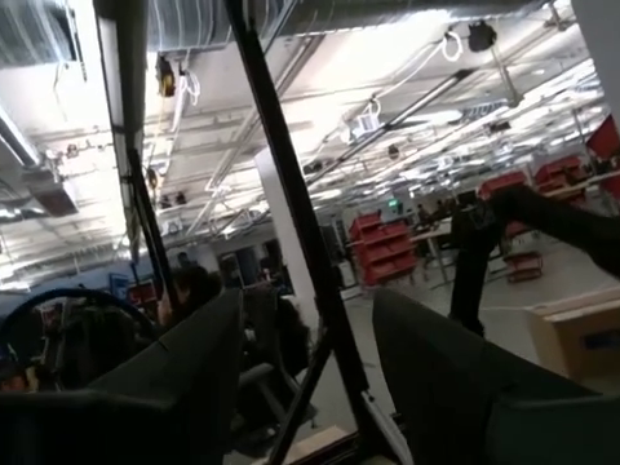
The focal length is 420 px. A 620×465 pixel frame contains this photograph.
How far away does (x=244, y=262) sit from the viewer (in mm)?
5785

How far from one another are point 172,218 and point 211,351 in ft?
19.483

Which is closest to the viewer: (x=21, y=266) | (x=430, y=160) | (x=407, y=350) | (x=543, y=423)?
(x=543, y=423)

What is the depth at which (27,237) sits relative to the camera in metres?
5.219

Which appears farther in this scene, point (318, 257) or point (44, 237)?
point (44, 237)

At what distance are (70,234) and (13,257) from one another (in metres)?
0.758

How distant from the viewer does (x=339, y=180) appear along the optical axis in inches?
242.94

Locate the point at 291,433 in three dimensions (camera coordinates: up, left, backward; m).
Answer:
(-0.355, 0.035, -0.733)

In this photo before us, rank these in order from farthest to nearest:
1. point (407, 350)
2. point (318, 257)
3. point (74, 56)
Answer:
point (74, 56) → point (318, 257) → point (407, 350)

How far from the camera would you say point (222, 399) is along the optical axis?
78 millimetres

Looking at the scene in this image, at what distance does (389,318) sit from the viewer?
96 mm

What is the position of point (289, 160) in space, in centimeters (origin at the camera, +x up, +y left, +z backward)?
(13.0, 3.9, -76.4)

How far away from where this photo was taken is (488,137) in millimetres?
6245

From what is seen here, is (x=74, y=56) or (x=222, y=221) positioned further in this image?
(x=222, y=221)

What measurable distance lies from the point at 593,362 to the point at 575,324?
227 millimetres

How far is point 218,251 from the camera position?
19.072 feet

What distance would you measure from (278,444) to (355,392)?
0.165 metres

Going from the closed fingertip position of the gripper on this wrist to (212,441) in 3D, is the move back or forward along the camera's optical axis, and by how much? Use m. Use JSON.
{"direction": "back", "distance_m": 0.038}

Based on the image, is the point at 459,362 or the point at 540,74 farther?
the point at 540,74

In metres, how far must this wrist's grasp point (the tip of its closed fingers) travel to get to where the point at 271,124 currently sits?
0.699

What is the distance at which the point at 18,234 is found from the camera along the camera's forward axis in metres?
5.203

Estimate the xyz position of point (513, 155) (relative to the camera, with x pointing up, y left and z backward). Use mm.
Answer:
(1115, -2935, -6321)

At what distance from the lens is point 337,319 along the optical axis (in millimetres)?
753

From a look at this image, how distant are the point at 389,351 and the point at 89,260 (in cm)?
604.8

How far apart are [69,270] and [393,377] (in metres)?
6.125

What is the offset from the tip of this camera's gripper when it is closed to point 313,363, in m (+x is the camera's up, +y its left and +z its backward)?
(-0.218, -0.003, -0.651)

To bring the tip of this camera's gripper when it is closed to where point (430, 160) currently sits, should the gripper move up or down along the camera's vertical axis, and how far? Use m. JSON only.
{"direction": "up", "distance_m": 1.077}
